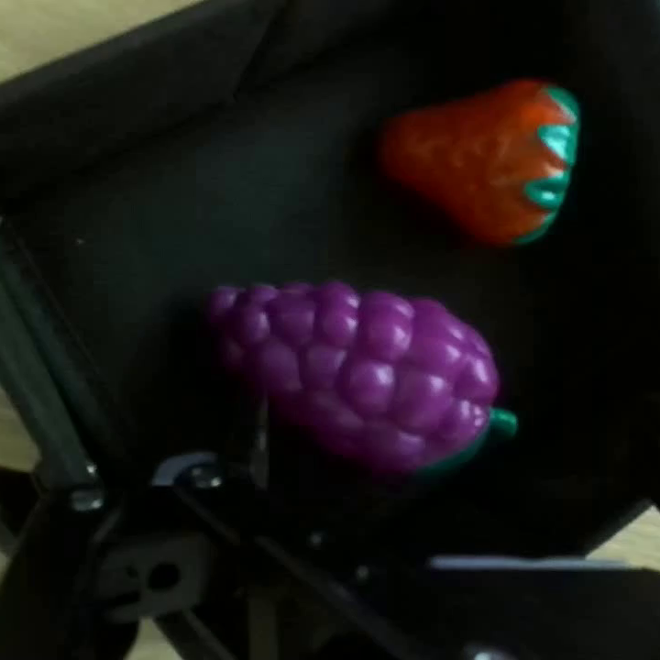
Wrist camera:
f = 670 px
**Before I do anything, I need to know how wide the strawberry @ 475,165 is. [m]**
Something like 0.046 meters.

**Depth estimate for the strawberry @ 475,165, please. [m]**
The depth is 0.186 meters.

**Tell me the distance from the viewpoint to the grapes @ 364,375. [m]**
It's 0.157 meters away.

